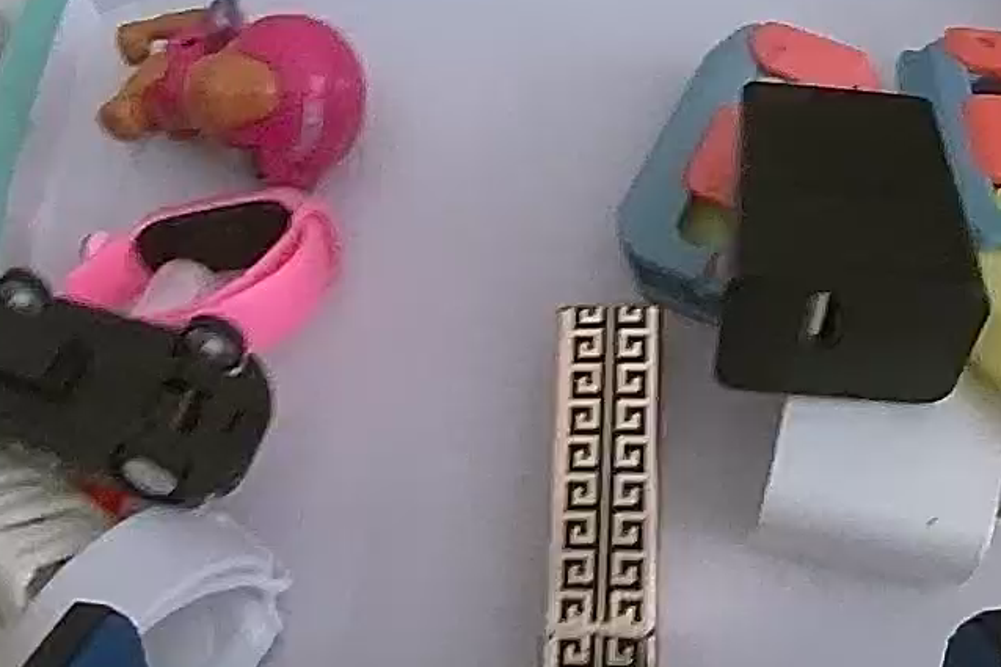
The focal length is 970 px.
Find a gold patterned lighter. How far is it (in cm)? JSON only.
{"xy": [600, 579], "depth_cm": 17.1}
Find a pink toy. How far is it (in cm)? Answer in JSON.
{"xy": [278, 90], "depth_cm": 20.6}
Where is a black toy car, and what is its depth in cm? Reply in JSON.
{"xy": [156, 410], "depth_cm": 16.9}
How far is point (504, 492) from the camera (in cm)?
19.7
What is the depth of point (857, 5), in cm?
23.9
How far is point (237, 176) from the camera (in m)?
0.24
